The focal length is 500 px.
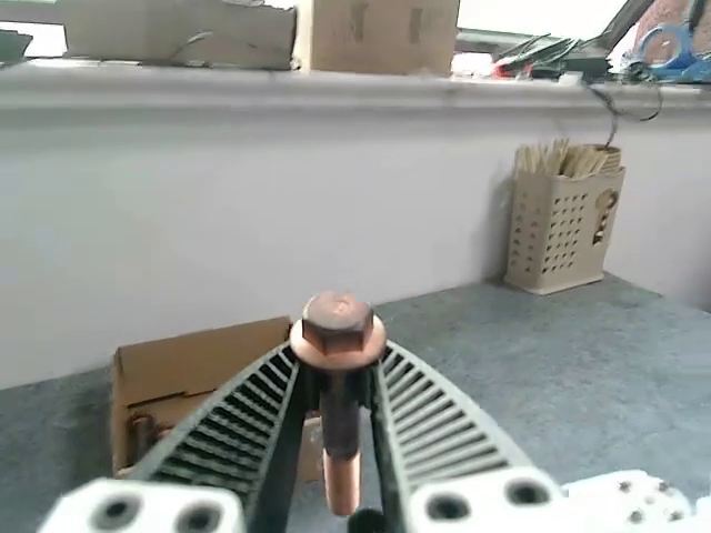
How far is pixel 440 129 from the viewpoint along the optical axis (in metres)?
0.606

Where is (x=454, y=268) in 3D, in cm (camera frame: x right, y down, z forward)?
(14.0, 0.4, 69.8)

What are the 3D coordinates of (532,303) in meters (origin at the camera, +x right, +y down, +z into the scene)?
(0.228, 0.049, 0.644)

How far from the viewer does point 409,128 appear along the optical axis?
58.2 centimetres

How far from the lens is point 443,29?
555 mm

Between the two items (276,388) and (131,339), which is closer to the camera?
(276,388)

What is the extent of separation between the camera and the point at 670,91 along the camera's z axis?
0.752 metres

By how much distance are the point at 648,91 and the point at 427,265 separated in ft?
1.394

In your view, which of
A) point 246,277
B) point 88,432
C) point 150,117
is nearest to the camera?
point 88,432

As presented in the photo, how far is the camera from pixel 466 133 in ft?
2.068

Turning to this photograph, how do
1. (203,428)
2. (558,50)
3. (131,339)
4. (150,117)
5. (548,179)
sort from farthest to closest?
(558,50) → (548,179) → (131,339) → (150,117) → (203,428)

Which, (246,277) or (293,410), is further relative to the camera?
(246,277)

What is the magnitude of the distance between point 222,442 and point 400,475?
0.033 meters

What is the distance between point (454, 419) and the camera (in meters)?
0.093

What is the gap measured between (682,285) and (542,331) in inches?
25.44

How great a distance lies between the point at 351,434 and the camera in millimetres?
127

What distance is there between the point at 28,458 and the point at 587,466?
0.420 meters

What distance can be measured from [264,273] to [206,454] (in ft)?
1.528

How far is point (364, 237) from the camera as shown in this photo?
0.601 meters

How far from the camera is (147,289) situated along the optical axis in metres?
0.488

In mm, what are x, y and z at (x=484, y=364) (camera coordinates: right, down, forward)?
(132, 101, 507)

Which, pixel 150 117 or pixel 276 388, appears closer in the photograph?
pixel 276 388

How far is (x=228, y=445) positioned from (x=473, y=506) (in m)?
0.044
